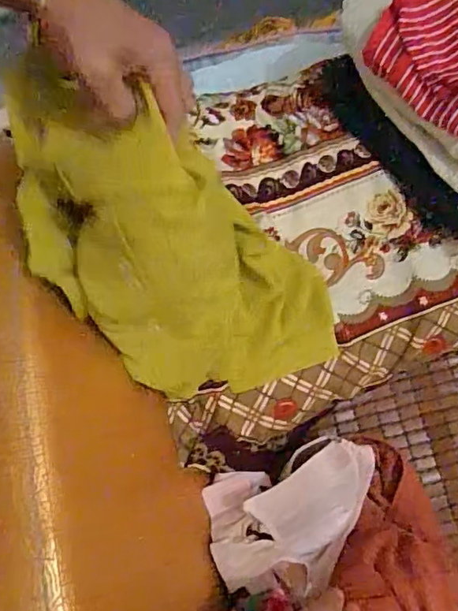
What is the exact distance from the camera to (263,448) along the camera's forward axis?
61.2cm

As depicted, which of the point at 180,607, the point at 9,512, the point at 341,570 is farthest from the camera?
the point at 341,570

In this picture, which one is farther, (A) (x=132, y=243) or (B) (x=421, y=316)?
(B) (x=421, y=316)

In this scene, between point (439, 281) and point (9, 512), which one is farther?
point (439, 281)

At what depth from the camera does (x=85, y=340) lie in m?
0.510

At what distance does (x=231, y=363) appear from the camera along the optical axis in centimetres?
57.1

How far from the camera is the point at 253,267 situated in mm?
549

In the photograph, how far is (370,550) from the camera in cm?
56.8

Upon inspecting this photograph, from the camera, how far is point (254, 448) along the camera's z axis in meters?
0.607

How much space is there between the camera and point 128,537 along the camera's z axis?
509mm

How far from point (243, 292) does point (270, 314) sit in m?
0.040

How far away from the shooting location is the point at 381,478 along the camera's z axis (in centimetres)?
63.2

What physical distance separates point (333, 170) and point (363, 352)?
21.2 centimetres

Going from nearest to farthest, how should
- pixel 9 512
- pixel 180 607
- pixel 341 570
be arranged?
pixel 9 512, pixel 180 607, pixel 341 570

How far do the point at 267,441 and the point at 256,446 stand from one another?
1.5 centimetres

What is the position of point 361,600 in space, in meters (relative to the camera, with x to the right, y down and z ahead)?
(0.137, 0.304, 0.529)

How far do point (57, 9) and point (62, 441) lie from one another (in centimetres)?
33.8

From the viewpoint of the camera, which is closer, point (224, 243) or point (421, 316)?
point (224, 243)

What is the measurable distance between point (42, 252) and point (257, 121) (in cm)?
27.4

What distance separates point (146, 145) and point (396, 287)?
0.338 meters

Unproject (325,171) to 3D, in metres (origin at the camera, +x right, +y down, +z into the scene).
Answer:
(0.111, -0.152, 0.590)

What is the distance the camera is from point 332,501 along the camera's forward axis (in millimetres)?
558

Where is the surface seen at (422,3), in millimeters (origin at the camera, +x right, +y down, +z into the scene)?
(193, -300, 505)
